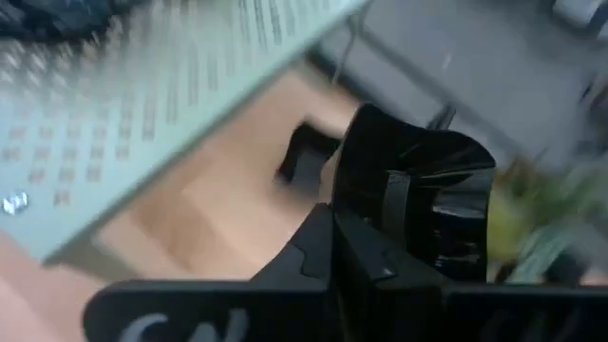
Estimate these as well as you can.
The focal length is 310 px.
**Question:** The spot at pixel (294, 198) nearer to the lens than the spot at pixel (144, 184)?
**Answer:** no

**Question:** The spot at pixel (339, 217) nearer to the lens than the spot at pixel (503, 134)?
**Answer:** yes

**Question:** The spot at pixel (538, 131) nearer to the lens than the spot at pixel (186, 66)?
**Answer:** no

**Question:** Say the depth of the spot at pixel (424, 22).
**Answer:** about 1832 mm

